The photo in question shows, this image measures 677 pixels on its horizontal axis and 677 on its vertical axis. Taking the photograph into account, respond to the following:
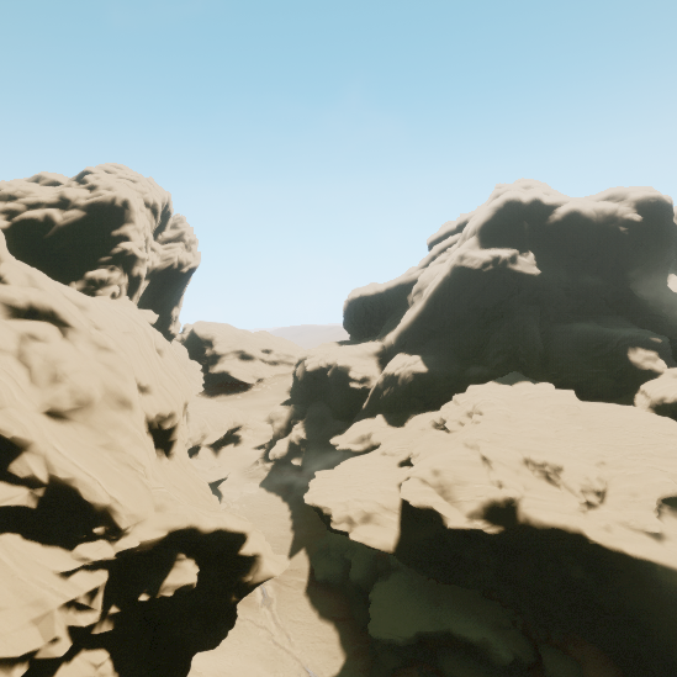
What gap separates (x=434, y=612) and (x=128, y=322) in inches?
1470

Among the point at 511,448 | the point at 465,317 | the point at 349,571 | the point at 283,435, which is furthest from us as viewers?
the point at 283,435

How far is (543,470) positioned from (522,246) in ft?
147

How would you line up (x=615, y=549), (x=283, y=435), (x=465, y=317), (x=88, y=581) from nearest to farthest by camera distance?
1. (x=88, y=581)
2. (x=615, y=549)
3. (x=465, y=317)
4. (x=283, y=435)

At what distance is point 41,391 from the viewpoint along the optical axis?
80.0 feet

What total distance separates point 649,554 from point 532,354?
110ft

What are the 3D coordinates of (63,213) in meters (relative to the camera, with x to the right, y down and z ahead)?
(-28.56, -12.96, 43.09)

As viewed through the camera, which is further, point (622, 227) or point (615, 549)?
point (622, 227)

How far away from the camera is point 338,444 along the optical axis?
5720 centimetres

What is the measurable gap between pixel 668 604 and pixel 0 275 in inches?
1981

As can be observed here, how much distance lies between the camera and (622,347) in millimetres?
52339

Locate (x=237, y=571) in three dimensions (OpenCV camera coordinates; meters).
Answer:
(-5.94, 13.90, 23.74)

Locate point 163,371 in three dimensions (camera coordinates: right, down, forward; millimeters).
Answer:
(-14378, 2801, 33550)

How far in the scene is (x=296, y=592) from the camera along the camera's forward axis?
150ft

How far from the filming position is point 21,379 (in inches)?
957

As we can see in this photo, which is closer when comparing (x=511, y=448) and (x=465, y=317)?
(x=511, y=448)

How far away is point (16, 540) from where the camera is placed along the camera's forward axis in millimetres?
19804

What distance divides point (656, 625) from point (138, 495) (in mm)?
33302

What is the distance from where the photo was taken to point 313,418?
69.1m

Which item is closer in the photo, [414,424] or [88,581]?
[88,581]

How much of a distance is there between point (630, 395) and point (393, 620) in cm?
3909

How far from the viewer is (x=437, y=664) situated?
111 ft

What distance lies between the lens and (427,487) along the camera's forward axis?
108 ft
